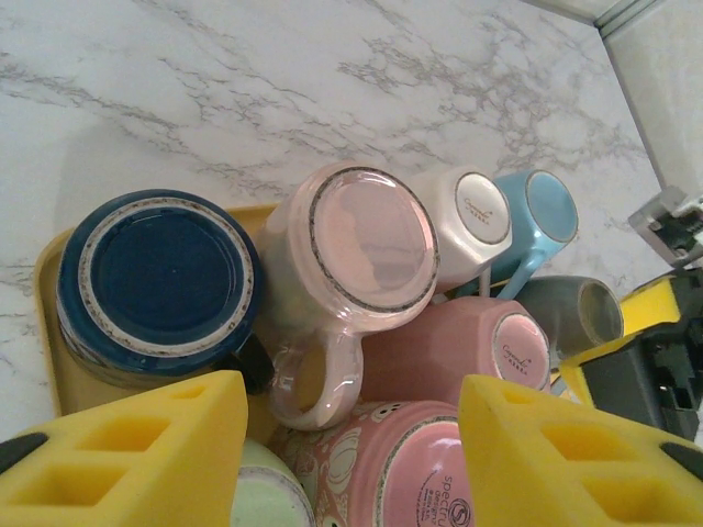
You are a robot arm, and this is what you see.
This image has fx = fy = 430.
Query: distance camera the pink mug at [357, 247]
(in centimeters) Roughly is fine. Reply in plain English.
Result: Looks like 20 cm.
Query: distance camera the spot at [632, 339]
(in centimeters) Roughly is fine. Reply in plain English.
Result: Looks like 25 cm.
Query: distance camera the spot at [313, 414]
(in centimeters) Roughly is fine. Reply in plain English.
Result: Looks like 20 cm.
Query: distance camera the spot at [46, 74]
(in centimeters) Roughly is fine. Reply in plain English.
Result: Looks like 26 cm.
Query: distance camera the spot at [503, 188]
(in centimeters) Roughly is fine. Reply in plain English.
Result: Looks like 30 cm.
